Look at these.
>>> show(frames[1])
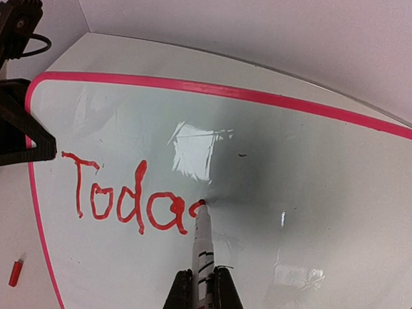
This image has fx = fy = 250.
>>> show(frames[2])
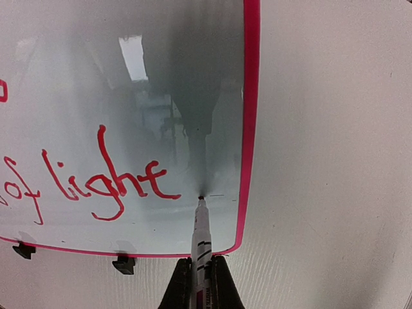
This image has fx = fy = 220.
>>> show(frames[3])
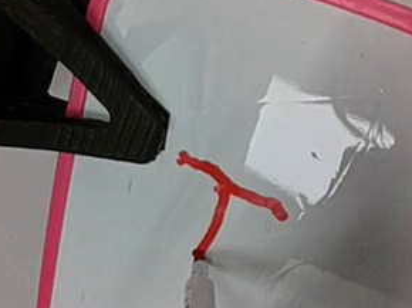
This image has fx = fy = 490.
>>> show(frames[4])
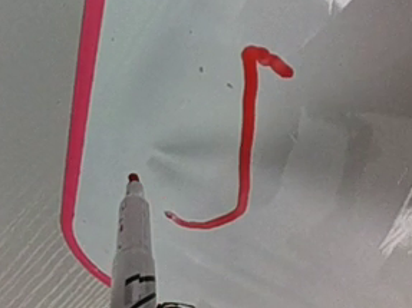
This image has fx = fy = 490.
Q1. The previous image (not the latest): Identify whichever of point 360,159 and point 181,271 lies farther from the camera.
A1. point 181,271

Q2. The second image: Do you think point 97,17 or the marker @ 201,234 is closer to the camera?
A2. point 97,17

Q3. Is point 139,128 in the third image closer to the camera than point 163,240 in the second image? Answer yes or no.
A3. yes

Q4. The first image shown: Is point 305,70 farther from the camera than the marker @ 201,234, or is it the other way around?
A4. point 305,70

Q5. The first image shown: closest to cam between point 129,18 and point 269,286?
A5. point 269,286

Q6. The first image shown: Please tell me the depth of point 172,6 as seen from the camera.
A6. 450 millimetres

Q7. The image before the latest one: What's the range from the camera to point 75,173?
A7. 159 millimetres

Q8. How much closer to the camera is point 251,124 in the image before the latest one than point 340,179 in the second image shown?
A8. 90 millimetres

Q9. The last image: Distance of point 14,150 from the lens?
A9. 247 millimetres

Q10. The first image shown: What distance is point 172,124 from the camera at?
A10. 137 millimetres

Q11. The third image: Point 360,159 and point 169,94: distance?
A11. 56 millimetres

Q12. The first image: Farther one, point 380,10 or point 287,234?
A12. point 380,10

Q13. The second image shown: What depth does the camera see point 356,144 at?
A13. 222 millimetres

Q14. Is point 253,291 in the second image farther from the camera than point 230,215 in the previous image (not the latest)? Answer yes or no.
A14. yes

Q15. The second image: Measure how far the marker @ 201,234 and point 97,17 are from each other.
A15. 109 millimetres

